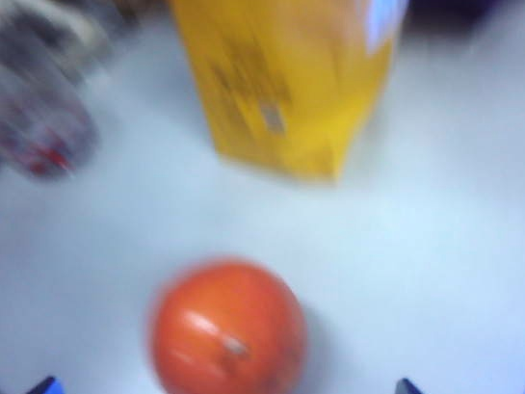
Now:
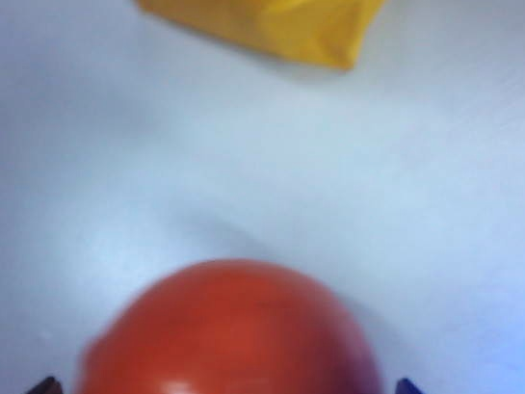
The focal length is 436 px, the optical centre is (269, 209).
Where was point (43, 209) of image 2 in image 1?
[160, 263]
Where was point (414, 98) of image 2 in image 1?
[374, 193]
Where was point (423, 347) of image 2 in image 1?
[386, 334]
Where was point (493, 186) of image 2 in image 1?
[425, 239]
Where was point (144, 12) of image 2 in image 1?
[219, 158]
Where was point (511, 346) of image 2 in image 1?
[442, 332]
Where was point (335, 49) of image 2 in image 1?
[324, 169]
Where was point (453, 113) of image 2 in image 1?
[398, 200]
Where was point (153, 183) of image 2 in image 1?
[222, 246]
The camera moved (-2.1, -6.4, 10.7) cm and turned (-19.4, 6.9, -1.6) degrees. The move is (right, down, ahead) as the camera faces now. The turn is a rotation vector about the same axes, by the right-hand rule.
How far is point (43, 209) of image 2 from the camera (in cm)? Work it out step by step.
Same point in image 1: (160, 263)
Lens distortion: small
Corrected for the turn = (160, 263) rotated by (19.4, -6.9, 1.6) degrees = (100, 109)
Parallax in y = 109 - 209 = -100 px
Pixels from centre = 109 - 209 = -100 px
Depth = (focal length · move down - pixels from centre · move ahead) / parallax = (436 · (-6.4) - (-100) · 10.7) / (-100) = (-2790.4 - (-1070)) / (-100) = -1720.4 / (-100) = 17.2 cm
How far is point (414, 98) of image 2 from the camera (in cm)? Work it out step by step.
Same point in image 1: (374, 193)
Lens distortion: small
Corrected for the turn = (374, 193) rotated by (19.4, -6.9, 1.6) degrees = (327, 42)
Parallax in x = 327 - 414 = -87 px
Pixels from centre = 327 - 269 = 58 px
Depth = (focal length · move right - pixels from centre · move ahead) / parallax = (436 · (-2.1) - 58 · 10.7) / (-87) = (-915.6 - 620.6) / (-87) = -1536.2 / (-87) = 17.7 cm
